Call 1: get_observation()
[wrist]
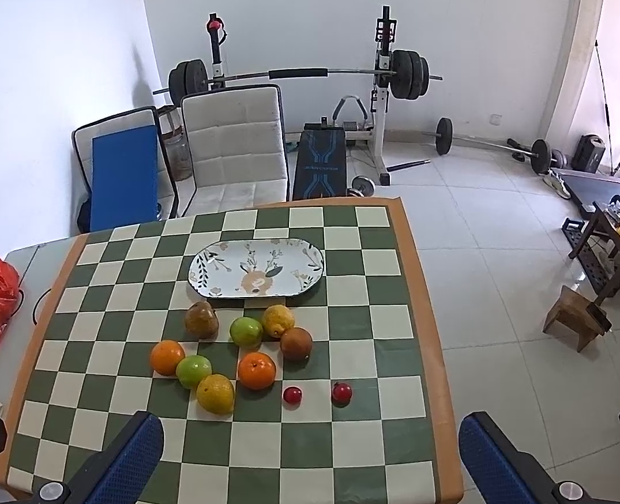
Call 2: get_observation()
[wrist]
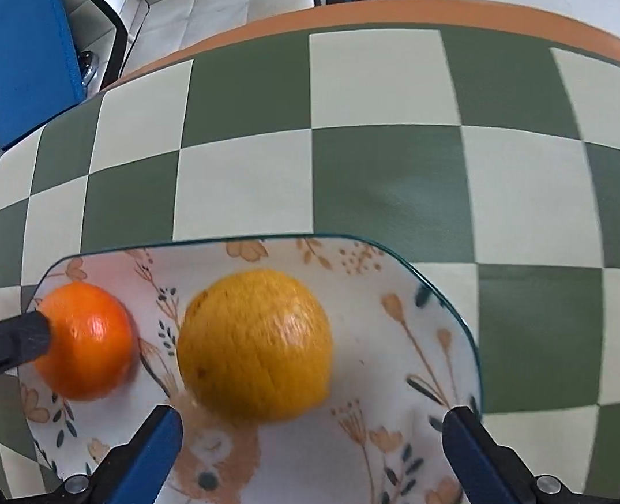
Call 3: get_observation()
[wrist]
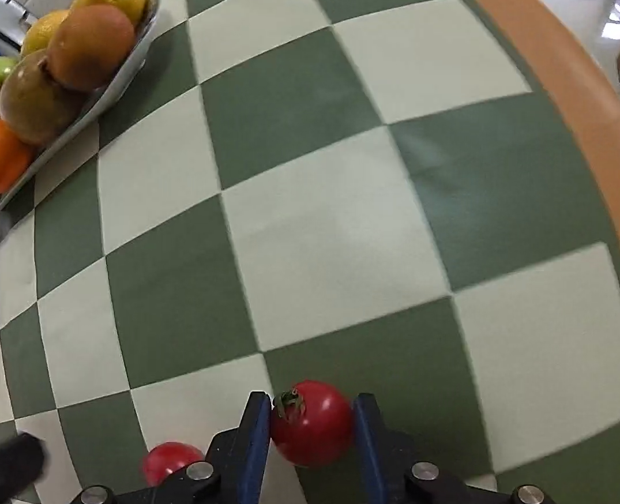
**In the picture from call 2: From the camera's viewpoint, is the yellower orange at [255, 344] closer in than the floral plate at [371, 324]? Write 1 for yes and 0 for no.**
1

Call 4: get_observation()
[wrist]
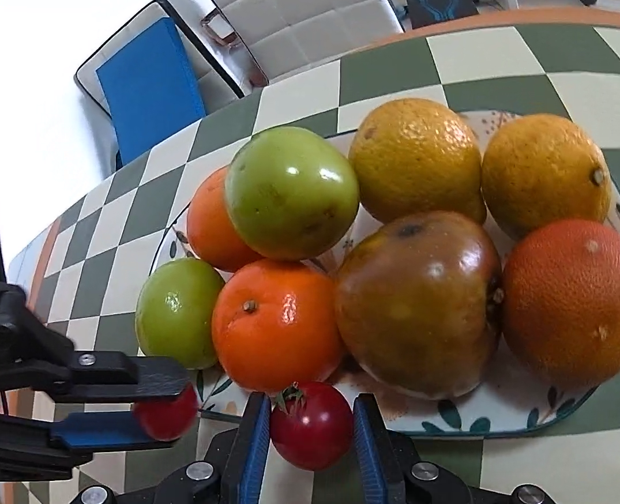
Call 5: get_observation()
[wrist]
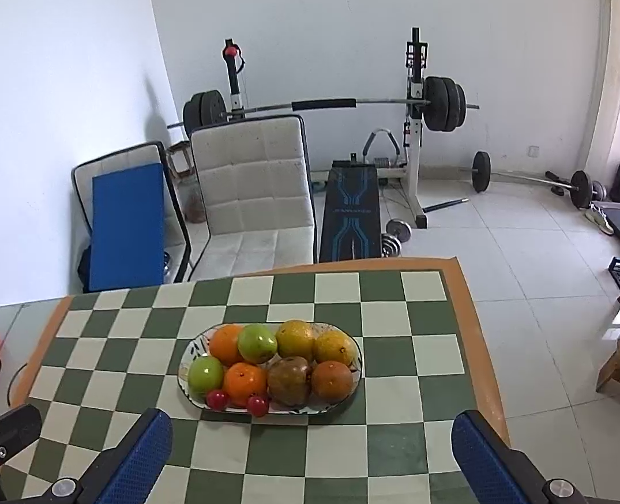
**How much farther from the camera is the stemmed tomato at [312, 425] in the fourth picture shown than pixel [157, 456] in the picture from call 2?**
2 cm.

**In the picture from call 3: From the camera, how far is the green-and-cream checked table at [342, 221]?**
14 cm.

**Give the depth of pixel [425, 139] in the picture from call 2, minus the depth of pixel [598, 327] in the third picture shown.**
7 cm.

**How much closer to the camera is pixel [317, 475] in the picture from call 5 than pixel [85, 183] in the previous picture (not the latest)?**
52 cm.

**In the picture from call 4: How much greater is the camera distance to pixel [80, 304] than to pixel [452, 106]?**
12 cm.

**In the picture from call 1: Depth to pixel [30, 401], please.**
52 cm.

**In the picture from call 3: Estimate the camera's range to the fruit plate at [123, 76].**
17 cm.

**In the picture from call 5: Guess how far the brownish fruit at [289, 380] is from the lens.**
43 cm.

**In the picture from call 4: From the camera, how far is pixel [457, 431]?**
11 cm.

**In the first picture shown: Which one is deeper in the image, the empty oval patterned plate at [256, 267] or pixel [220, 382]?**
The empty oval patterned plate at [256, 267].

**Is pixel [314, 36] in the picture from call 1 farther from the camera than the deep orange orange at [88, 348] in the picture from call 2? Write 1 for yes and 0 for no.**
1

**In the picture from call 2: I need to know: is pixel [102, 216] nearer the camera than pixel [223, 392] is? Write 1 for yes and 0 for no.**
0

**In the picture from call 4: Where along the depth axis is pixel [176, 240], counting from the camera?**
24 cm.

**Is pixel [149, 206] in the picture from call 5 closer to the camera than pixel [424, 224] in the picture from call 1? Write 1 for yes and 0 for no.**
1

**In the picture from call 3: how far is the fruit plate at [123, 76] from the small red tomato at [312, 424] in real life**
21 cm.

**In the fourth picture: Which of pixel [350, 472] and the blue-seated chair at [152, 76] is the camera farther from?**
The blue-seated chair at [152, 76].

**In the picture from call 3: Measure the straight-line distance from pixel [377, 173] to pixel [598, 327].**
11 cm.

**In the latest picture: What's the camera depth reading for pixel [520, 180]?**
239 cm.

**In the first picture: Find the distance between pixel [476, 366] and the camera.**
131 cm.

